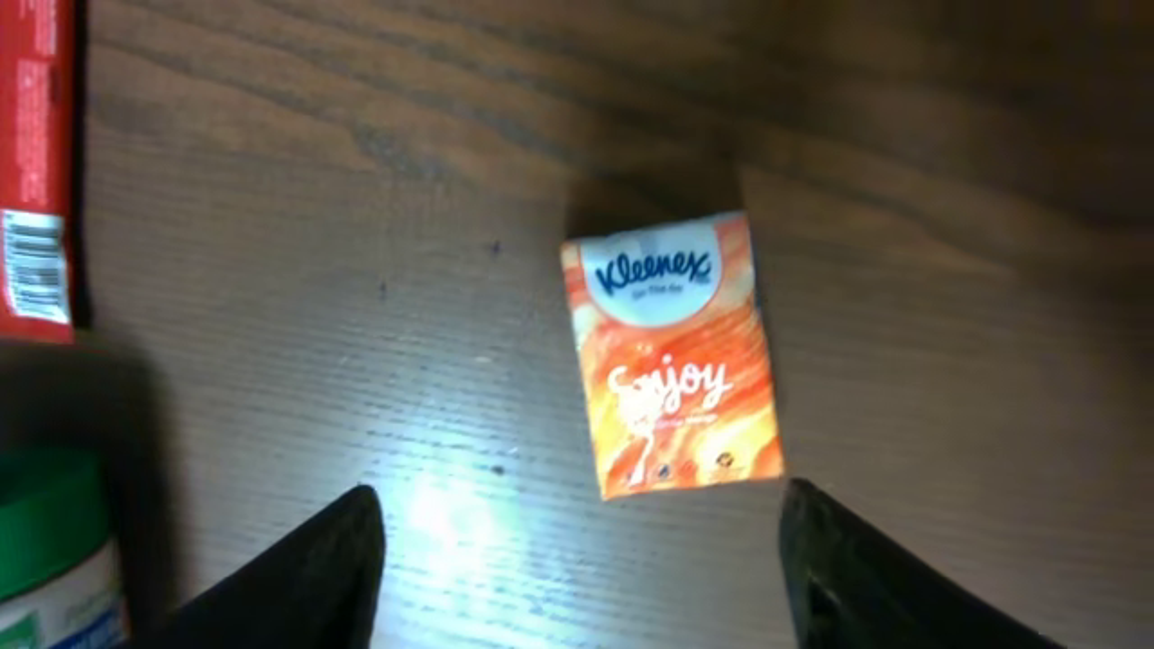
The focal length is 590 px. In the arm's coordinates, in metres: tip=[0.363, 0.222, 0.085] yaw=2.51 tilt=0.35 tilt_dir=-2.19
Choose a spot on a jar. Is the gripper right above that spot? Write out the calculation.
Jar: pixel (62, 603)
Spot straight below the gripper: (574, 406)
Gap right in the picture ≈ -0.137 m
Gap up in the picture ≈ -0.047 m
Picture right, in the arm's axes = (cos(yaw), sin(yaw)) = (cos(2.51), sin(2.51)) = (-0.807, 0.590)
Picture up, in the arm's axes = (-sin(yaw), cos(yaw)) = (-0.590, -0.807)
Move = gap right * picture right + gap up * picture up = -0.137 * (-0.807, 0.590) + (-0.047) * (-0.590, -0.807) = (0.138, -0.043) m
New position = tip + move = (0.363, 0.222) + (0.138, -0.043) = (0.501, 0.179) m
Length of the move = sqrt(0.138^2 + (-0.043)^2) = 0.145 m
Lined up (within 0.02 m)? 0.145 >= 0.02, so no
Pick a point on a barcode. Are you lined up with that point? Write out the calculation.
Barcode: pixel (33, 231)
Spot straight below the gripper: (574, 406)
Gap right in the picture ≈ -0.160 m
Gap up in the picture ≈ 0.054 m
Picture right, in the arm's axes = (cos(yaw), sin(yaw)) = (cos(2.51), sin(2.51)) = (-0.807, 0.590)
Picture up, in the arm's axes = (-sin(yaw), cos(yaw)) = (-0.590, -0.807)
Move = gap right * picture right + gap up * picture up = -0.160 * (-0.807, 0.590) + 0.054 * (-0.590, -0.807) = (0.097, -0.138) m
New position = tip + move = (0.363, 0.222) + (0.097, -0.138) = (0.460, 0.084) m
Length of the move = sqrt(0.097^2 + (-0.138)^2) = 0.169 m
Lined up (within 0.02 m)? 0.169 >= 0.02, so no
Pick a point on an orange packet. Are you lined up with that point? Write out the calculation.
Orange packet: pixel (659, 280)
Spot straight below the gripper: (574, 406)
Gap right in the picture ≈ 0.022 m
Gap up in the picture ≈ 0.041 m
Picture right, in the arm's axes = (cos(yaw), sin(yaw)) = (cos(2.51), sin(2.51)) = (-0.807, 0.590)
Picture up, in the arm's axes = (-sin(yaw), cos(yaw)) = (-0.590, -0.807)
Move = gap right * picture right + gap up * picture up = 0.022 * (-0.807, 0.590) + 0.041 * (-0.590, -0.807) = (-0.042, -0.020) m
New position = tip + move = (0.363, 0.222) + (-0.042, -0.020) = (0.321, 0.202) m
Length of the move = sqrt((-0.042)^2 + (-0.020)^2) = 0.047 m
Lined up (within 0.02 m)? 0.047 >= 0.02, so no
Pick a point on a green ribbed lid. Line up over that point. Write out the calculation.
Green ribbed lid: pixel (54, 511)
Spot straight below the gripper: (574, 406)
Gap right in the picture ≈ -0.140 m
Gap up in the picture ≈ -0.022 m
Picture right, in the arm's axes = (cos(yaw), sin(yaw)) = (cos(2.51), sin(2.51)) = (-0.807, 0.590)
Picture up, in the arm's axes = (-sin(yaw), cos(yaw)) = (-0.590, -0.807)
Move = gap right * picture right + gap up * picture up = -0.140 * (-0.807, 0.590) + (-0.022) * (-0.590, -0.807) = (0.126, -0.065) m
New position = tip + move = (0.363, 0.222) + (0.126, -0.065) = (0.489, 0.157) m
Length of the move = sqrt(0.126^2 + (-0.065)^2) = 0.142 m
Lined up before moving (within 0.02 m)? 0.142 >= 0.02, so no
